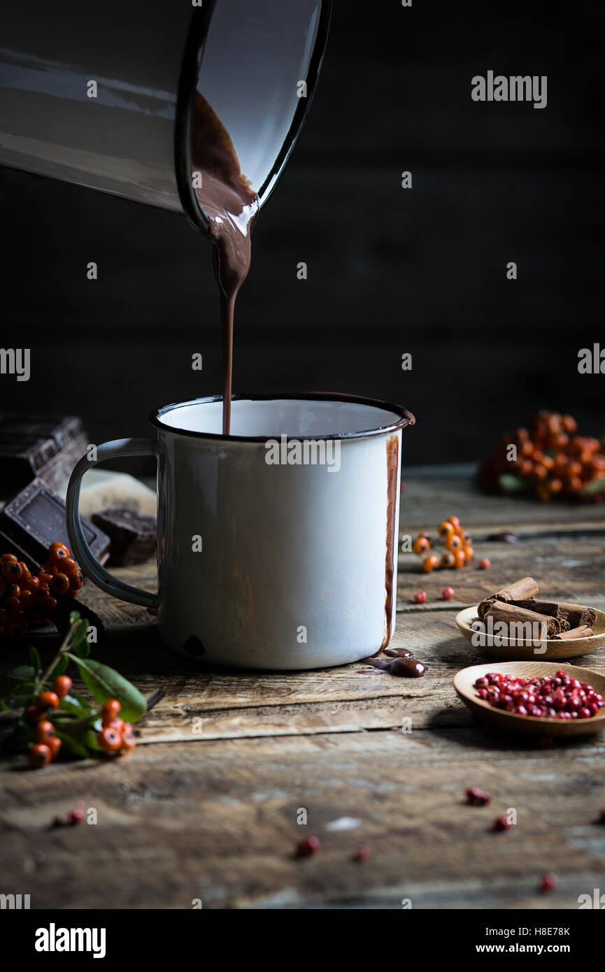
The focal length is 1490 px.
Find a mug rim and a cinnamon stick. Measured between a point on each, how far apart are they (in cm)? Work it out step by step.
Mug rim: pixel (287, 396), depth: about 57.0 cm
Cinnamon stick: pixel (522, 621), depth: about 52.4 cm
Gap across the image: about 11.7 cm
Depth gap = 57.0 - 52.4 = 4.6 cm
Distance = sqrt(gap across the image^2 + depth gap^2) = sqrt(11.7^2 + 4.6^2) = 12.6 cm
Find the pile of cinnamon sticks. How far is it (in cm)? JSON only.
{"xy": [537, 612], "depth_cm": 54.4}
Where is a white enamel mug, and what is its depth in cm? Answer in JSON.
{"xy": [268, 528], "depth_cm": 49.4}
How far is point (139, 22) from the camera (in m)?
0.46
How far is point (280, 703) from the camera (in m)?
0.49
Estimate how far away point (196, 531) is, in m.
0.50
